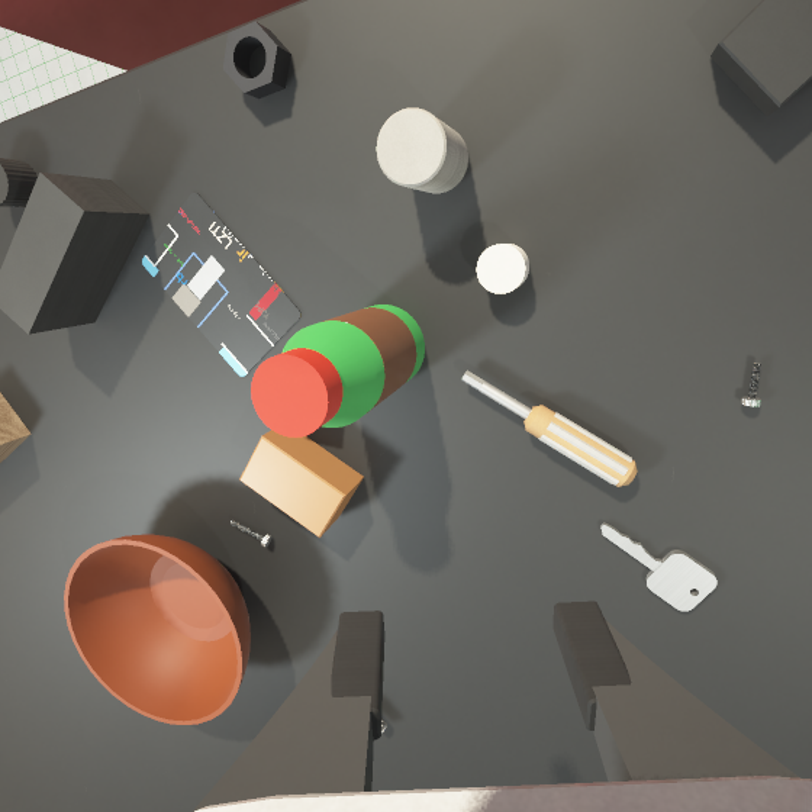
To point right at the bottle at (337, 370), I need to shift 3.8 centimeters left and 2.6 centimeters up.
From the lens, the cap at (502, 268) is about 25.9 centimeters away.
For alignment with the screwdriver at (564, 437), the direction of travel is right.
To line the gripper up with the card at (221, 286), it should move 11.2 centimeters left and 3.6 centimeters up.
Moving straight along its axis, the tool tip reaches the level of the key at (669, 572) after 13.0 centimeters.
To line the gripper up with the cap at (502, 268), it needs to move 2.9 centimeters right.
Measured against the claw, the bolt at (753, 387) lies right.
Measured left/right from the fingertips, the key at (669, 572) sits 11.3 centimeters right.
